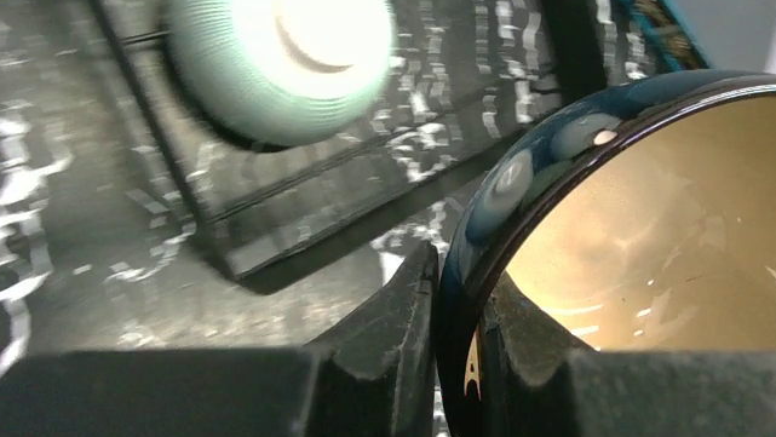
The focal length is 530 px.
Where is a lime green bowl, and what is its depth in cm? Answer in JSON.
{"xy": [280, 15], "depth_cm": 22.0}
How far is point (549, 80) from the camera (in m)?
0.44
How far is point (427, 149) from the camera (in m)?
0.36
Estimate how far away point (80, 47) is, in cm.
24.1
